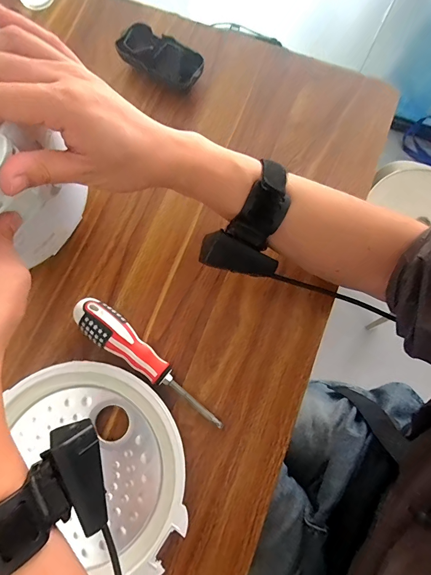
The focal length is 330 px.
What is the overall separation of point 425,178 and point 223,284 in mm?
597

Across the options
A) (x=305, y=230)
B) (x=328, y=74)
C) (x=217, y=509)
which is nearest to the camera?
(x=305, y=230)

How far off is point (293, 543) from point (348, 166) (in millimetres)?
451

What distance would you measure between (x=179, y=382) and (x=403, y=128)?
4.444ft

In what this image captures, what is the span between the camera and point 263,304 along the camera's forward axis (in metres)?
0.364

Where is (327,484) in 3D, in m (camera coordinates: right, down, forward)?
(0.137, 0.242, 0.410)

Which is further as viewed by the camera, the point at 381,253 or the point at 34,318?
the point at 34,318

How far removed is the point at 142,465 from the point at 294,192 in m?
0.290

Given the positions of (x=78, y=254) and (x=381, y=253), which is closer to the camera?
(x=381, y=253)

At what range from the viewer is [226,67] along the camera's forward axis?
1.478ft

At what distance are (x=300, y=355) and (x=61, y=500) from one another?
0.805 feet

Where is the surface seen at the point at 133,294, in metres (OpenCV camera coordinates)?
(-0.090, 0.008, 0.366)

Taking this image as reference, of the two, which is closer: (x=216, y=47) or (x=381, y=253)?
(x=381, y=253)

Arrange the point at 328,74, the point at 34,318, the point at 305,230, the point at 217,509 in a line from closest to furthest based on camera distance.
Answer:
the point at 305,230, the point at 217,509, the point at 34,318, the point at 328,74

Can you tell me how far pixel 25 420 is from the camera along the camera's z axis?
1.083 ft

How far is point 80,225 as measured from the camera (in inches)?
15.35

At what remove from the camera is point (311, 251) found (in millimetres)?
302

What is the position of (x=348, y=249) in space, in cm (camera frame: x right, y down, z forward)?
(11.7, -3.3, 29.4)

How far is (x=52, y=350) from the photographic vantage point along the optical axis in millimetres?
355

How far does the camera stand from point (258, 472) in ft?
1.089

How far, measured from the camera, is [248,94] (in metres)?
0.434

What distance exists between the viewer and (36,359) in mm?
351

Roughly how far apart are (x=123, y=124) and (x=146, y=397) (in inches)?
9.40
